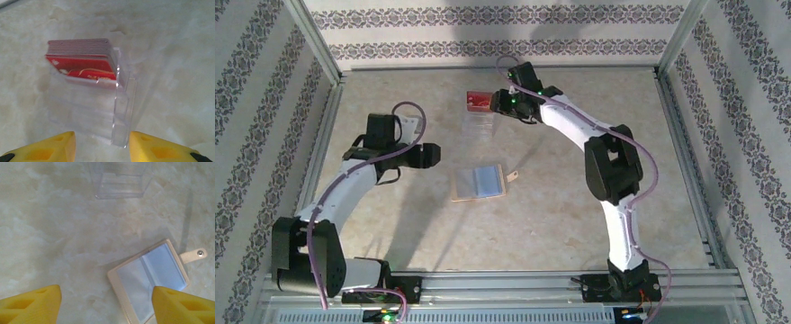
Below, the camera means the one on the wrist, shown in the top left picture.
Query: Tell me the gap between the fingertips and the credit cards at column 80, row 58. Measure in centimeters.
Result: Something like 8 centimeters.
